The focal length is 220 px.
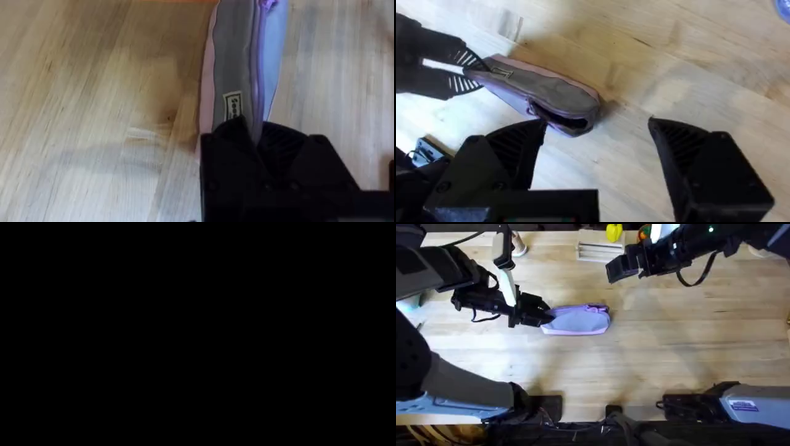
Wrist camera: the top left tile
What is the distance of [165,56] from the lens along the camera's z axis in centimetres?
27.5

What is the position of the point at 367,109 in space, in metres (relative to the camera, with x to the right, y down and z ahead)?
(0.240, -0.005, 0.311)

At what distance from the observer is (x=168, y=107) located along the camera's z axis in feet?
0.858

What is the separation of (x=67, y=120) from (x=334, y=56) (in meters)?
0.357

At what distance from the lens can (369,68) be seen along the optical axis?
0.327 meters

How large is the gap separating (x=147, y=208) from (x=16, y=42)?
23.0 centimetres

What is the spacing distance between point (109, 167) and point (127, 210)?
48 millimetres

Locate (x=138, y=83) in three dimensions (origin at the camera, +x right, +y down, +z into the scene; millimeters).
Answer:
(-66, -35, 261)

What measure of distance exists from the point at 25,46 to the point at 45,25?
0.033 meters

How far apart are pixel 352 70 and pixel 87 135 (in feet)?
1.179

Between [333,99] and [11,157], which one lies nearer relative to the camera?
[11,157]

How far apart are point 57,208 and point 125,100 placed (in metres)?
0.126

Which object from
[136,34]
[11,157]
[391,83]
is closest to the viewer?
[11,157]

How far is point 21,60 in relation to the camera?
0.801 ft

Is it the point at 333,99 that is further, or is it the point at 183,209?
the point at 333,99

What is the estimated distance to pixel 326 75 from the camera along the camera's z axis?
0.312m

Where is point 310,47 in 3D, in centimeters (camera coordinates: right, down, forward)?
(16.4, -9.3, 31.8)

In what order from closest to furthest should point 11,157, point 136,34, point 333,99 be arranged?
point 11,157
point 136,34
point 333,99

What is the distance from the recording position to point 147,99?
259mm

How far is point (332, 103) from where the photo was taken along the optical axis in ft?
0.994

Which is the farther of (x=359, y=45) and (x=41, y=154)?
(x=359, y=45)

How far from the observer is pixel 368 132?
0.304 meters

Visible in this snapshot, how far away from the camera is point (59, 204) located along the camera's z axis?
0.220 metres
